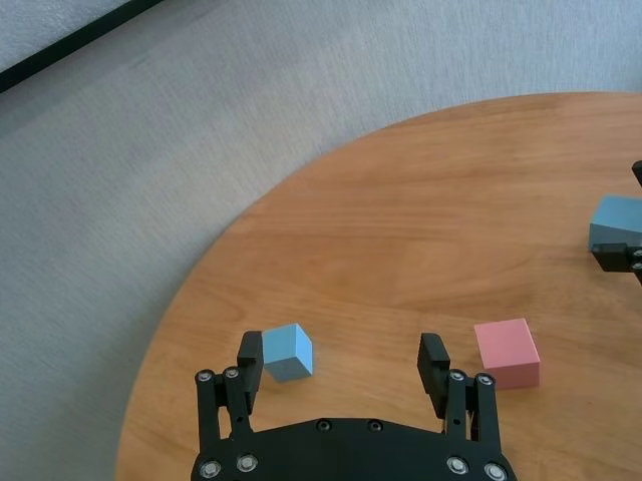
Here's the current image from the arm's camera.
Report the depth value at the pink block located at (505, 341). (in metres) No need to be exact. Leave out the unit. 0.23
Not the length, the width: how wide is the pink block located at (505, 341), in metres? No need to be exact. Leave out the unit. 0.03
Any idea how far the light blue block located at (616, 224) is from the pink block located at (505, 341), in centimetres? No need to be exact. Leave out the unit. 11
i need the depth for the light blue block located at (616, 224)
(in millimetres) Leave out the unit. 258
